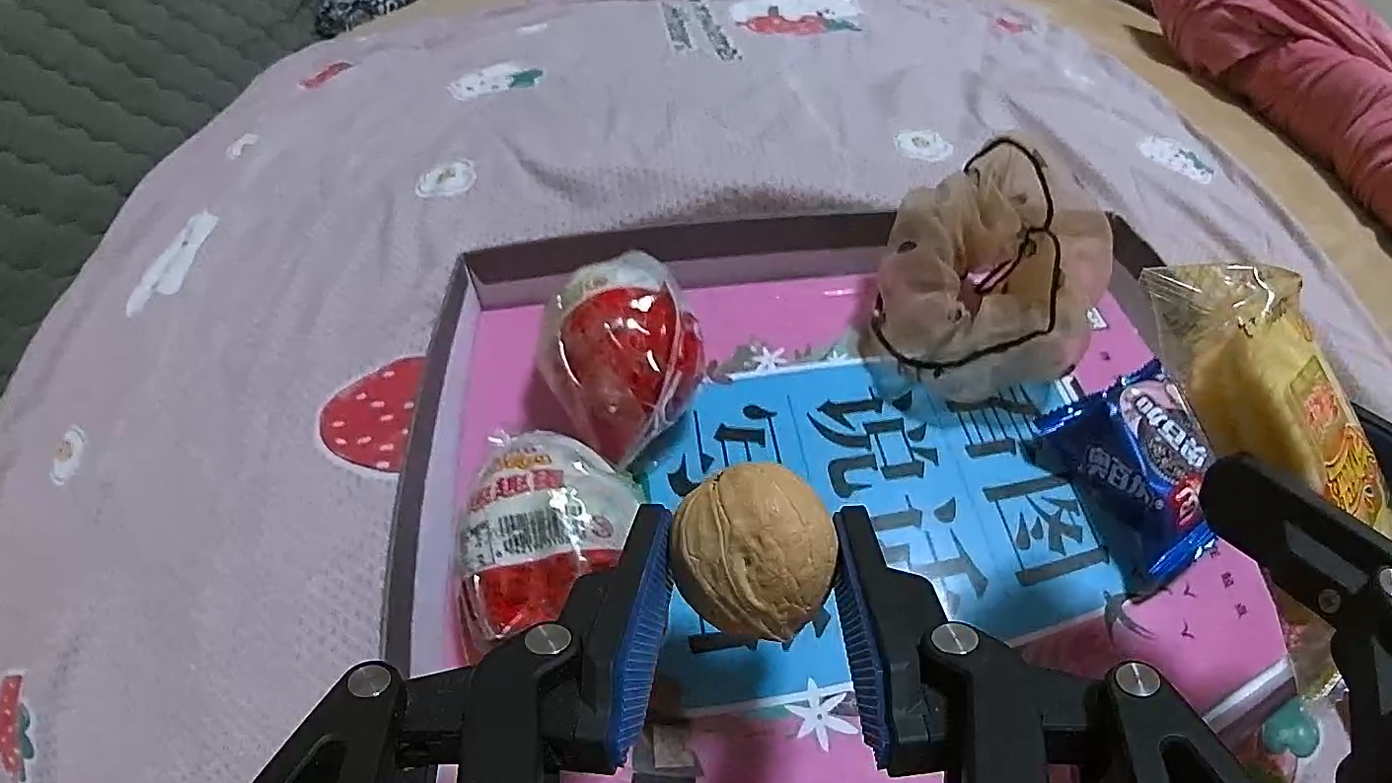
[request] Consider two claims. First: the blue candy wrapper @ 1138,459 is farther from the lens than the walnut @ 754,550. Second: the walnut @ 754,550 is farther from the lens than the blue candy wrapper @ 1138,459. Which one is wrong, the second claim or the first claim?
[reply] The second claim
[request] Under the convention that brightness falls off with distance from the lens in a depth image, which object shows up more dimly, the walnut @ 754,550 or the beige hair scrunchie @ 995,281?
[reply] The beige hair scrunchie
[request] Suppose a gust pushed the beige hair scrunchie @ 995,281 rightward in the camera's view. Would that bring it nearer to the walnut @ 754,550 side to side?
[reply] No
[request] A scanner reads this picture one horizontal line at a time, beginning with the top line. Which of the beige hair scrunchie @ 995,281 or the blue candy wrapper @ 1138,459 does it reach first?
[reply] The beige hair scrunchie
